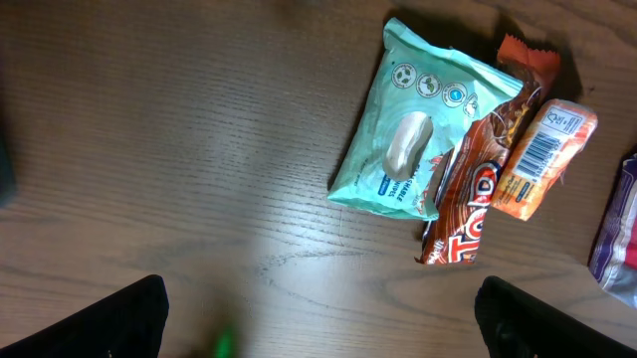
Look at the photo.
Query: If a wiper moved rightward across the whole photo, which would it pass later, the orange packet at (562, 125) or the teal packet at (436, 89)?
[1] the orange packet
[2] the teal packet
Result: 1
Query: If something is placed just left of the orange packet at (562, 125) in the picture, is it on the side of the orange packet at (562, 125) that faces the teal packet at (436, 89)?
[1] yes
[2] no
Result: 1
